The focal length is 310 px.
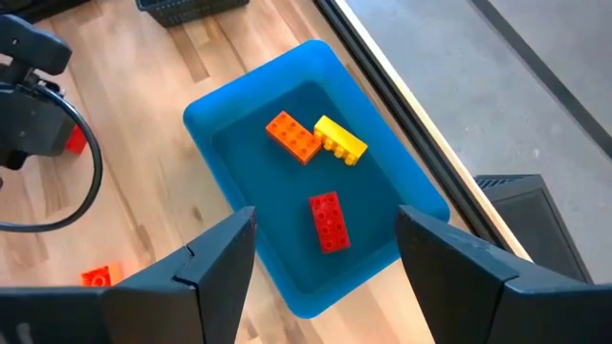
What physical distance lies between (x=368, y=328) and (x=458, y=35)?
4.977ft

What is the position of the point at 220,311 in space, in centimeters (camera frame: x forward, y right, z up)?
(7.2, -1.9, -3.2)

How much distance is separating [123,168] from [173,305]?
15.58 inches

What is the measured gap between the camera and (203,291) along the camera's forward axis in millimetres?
62

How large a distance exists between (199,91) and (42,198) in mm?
232

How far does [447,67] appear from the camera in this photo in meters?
1.395

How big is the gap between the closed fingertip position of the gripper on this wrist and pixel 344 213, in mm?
270

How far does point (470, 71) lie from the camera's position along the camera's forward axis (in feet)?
4.574

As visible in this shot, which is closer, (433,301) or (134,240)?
(433,301)

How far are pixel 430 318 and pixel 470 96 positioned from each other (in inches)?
58.90

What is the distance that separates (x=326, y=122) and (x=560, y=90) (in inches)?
60.64

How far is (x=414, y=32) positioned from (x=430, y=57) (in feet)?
0.483

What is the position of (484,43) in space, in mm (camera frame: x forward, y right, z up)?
(1440, 839, 598)

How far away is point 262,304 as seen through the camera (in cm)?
34.8

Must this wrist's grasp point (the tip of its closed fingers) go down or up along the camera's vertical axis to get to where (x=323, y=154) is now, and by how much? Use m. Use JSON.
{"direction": "up", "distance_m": 0.040}

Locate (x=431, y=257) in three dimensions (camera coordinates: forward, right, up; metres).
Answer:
(0.083, 0.034, -0.023)

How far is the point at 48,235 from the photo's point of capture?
1.198ft

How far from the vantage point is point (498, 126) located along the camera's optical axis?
1.319 meters

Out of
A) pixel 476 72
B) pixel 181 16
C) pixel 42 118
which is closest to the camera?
pixel 42 118

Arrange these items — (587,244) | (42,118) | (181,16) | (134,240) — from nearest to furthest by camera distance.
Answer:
(42,118) < (134,240) < (181,16) < (587,244)

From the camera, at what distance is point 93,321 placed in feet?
0.115

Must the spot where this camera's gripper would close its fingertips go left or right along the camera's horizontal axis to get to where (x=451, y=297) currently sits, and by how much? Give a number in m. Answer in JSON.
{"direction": "right", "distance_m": 0.025}

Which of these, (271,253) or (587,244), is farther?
(587,244)

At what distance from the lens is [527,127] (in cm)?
132.4

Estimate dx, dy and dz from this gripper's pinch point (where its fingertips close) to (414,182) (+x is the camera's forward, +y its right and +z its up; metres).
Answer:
(0.234, 0.110, 0.007)

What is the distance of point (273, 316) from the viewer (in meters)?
0.345
